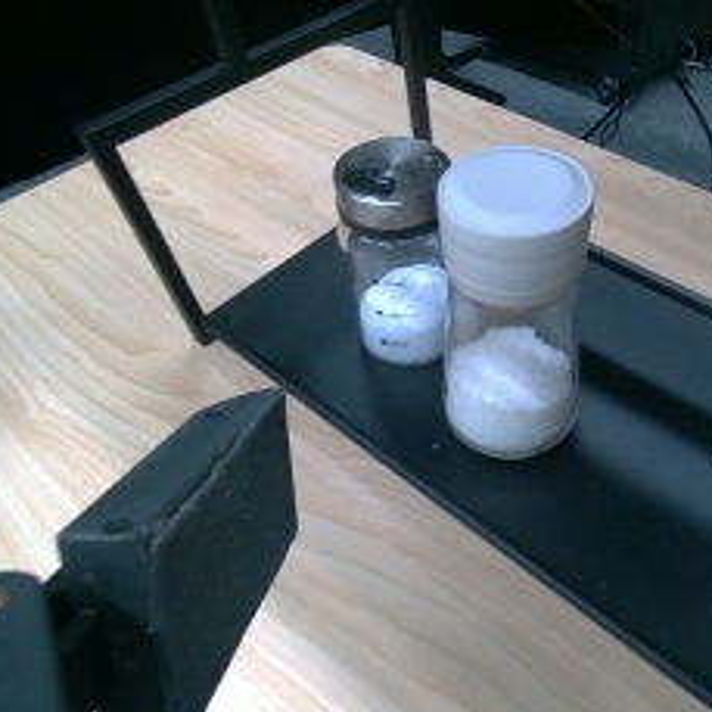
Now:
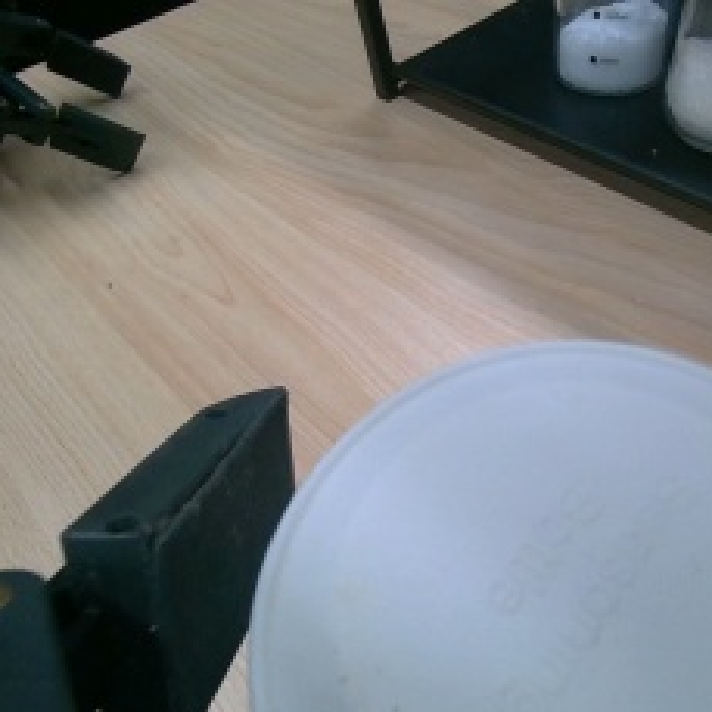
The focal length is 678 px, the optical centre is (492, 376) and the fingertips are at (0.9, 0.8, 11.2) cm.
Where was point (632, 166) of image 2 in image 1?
[408, 474]
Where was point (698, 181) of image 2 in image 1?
[469, 487]
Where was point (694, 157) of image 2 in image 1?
[471, 455]
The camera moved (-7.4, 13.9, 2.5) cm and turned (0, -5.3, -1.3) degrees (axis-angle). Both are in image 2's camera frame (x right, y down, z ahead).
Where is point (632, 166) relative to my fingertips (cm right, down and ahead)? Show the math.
In image 1: (408, 474)
Lens distortion: small
With the camera's turn undone = (408, 474) rotated by (0, 5.3, 1.3) degrees = (469, 472)
Shift in y = 472 - 166 = 306 px
Pixels from centre = 472 - 376 = 96 px
Depth = (focal length * move down - pixels from centre * move ahead) / shift = (678 * 13.9 - 96 * 2.5) / 306 = (9424.2 - 240) / 306 = 9184.2 / 306 = 30.0 cm
Right of the camera = (x - centre x) * depth / focal length = (632 - 492) * 30.0 / 678 = 6.2 cm
Down from the camera = (y - centre y) * depth / focal length = (166 - 376) * 30.0 / 678 = -9.3 cm
Offset = (right, down, depth) - fingertips = (6.2, -9.3, 30.0) - (0.9, 0.8, 11.2) = (5.3, -10.1, 18.8) cm
Is that point where the fingertips would close? no
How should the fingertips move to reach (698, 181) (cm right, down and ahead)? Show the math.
In image 1: (469, 487)
Lens distortion: small
With the camera's turn undone = (469, 487) rotated by (0, 5.3, 1.3) degrees = (529, 487)
Shift in y = 487 - 181 = 306 px
Pixels from centre = 487 - 376 = 111 px
Depth = (focal length * move down - pixels from centre * move ahead) / shift = (678 * 13.9 - 111 * 2.5) / 306 = (9424.2 - 277.5) / 306 = 9146.7 / 306 = 29.9 cm
Right of the camera = (x - centre x) * depth / focal length = (698 - 492) * 29.9 / 678 = 9.1 cm
Down from the camera = (y - centre y) * depth / focal length = (181 - 376) * 29.9 / 678 = -8.6 cm
Offset = (right, down, depth) - fingertips = (9.1, -8.6, 29.9) - (0.9, 0.8, 11.2) = (8.2, -9.4, 18.7) cm
Is that point where the fingertips would close? no
